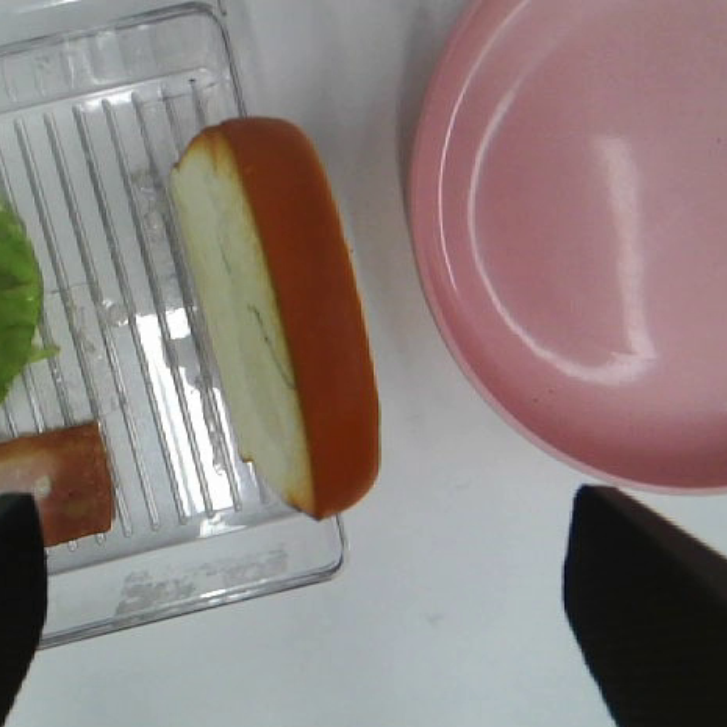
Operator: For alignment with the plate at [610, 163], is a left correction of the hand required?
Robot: No
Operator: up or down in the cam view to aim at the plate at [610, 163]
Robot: Up
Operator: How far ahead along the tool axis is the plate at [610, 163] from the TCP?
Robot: 18.6 cm
